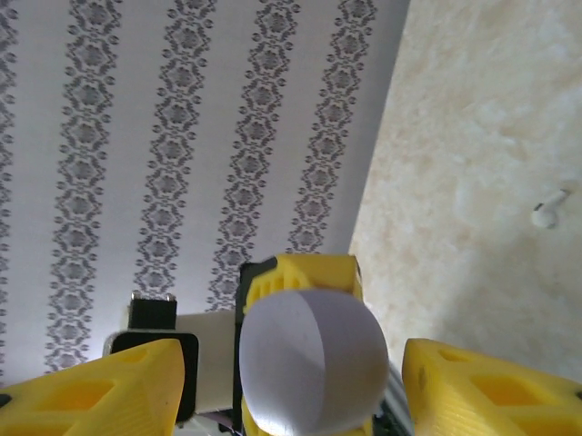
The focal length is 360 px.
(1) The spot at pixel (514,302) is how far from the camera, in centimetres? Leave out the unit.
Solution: 31.0
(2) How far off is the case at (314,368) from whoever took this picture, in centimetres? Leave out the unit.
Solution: 8.6
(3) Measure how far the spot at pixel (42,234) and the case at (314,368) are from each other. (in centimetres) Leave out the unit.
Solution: 66.2
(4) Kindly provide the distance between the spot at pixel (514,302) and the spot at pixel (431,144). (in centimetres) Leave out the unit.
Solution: 22.9
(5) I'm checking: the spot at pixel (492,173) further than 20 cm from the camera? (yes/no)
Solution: Yes
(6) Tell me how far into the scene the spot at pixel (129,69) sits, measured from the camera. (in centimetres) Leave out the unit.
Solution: 56.3
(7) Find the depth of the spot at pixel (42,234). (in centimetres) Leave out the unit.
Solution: 59.5
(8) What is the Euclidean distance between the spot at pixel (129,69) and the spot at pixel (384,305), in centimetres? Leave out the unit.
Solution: 53.5
